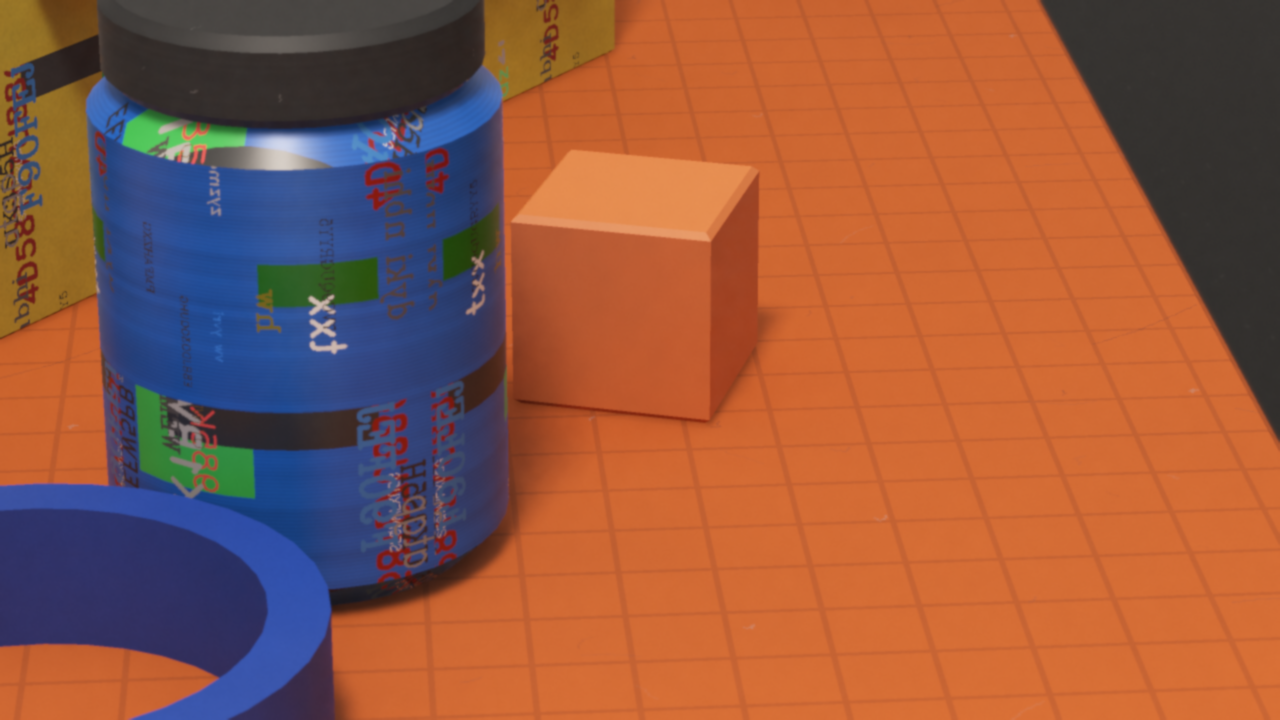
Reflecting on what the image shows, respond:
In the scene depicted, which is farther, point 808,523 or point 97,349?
point 97,349

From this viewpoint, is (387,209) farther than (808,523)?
No

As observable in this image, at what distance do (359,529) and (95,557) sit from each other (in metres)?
0.04

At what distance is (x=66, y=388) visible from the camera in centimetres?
72.8

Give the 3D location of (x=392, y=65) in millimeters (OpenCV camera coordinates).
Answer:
(-38, -45, 612)

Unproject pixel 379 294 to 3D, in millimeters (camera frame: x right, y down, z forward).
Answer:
(-41, -10, 622)

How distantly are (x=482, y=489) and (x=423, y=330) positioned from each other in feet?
0.12

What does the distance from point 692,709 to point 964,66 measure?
0.31m

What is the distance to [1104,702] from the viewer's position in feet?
2.02

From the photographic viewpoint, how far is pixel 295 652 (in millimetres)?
580

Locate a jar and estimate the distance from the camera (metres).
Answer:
(306, 272), 0.617 metres

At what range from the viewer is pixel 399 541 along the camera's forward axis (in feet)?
2.10

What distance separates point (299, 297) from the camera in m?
0.62

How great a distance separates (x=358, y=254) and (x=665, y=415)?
4.36 inches

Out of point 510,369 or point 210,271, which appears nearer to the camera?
point 210,271

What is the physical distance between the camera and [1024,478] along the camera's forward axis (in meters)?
0.69

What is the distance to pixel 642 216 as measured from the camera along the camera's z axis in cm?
70.6

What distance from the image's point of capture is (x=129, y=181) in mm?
622
